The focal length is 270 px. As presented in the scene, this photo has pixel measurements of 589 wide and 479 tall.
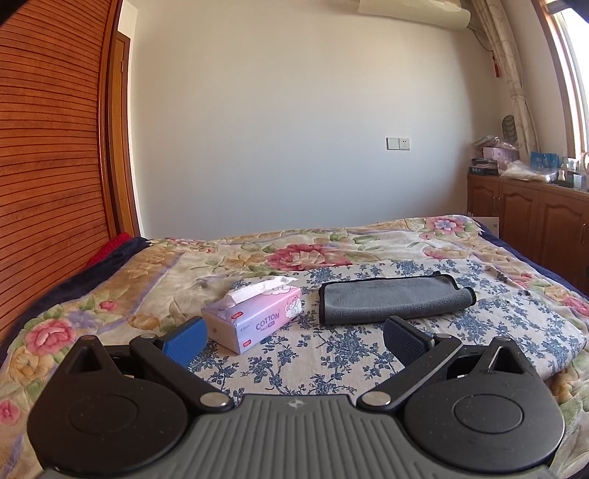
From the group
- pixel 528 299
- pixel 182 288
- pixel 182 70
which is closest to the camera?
pixel 528 299

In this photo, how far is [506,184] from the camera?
1.28 metres

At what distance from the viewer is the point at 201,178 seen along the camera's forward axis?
1.75 m

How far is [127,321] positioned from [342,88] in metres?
1.77

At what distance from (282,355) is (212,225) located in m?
1.63

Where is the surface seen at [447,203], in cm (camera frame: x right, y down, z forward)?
(111.3, -38.0, 180.1)

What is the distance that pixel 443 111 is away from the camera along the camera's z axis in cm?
158.8

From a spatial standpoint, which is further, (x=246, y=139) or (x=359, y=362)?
(x=246, y=139)

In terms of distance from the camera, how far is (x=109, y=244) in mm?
804

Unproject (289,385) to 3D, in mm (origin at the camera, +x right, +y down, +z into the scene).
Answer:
(-10, 162, 314)

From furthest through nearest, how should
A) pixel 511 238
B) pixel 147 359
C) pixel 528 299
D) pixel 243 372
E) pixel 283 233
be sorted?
pixel 511 238 > pixel 283 233 > pixel 528 299 > pixel 243 372 > pixel 147 359

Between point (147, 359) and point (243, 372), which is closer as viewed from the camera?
point (147, 359)

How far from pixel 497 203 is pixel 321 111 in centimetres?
131.4

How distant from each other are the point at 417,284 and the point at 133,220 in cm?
189.1

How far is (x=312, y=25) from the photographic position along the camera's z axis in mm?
1407

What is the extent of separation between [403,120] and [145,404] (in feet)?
6.57

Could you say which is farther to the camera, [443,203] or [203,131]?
[443,203]

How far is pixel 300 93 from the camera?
1.58 m

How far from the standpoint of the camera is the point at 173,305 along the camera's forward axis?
0.59m

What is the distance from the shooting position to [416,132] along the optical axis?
1.65 meters

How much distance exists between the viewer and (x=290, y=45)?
1463 mm

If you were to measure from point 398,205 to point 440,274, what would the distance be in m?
1.36

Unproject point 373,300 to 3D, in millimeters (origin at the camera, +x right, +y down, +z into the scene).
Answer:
(144, 86, 500)
